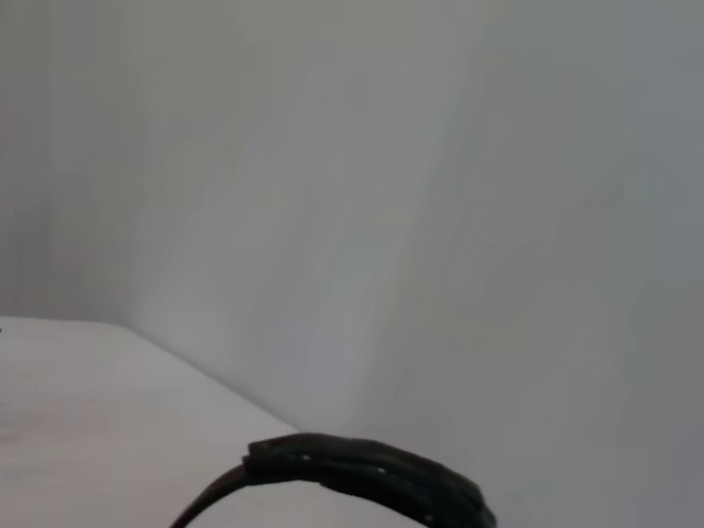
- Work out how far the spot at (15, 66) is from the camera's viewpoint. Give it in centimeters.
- Roughly 118.6 centimeters from the viewpoint.
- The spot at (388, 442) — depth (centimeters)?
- 59.3 centimeters, roughly.
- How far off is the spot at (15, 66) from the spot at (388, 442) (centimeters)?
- They're about 100.5 centimeters apart.
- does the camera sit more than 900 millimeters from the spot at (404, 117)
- no
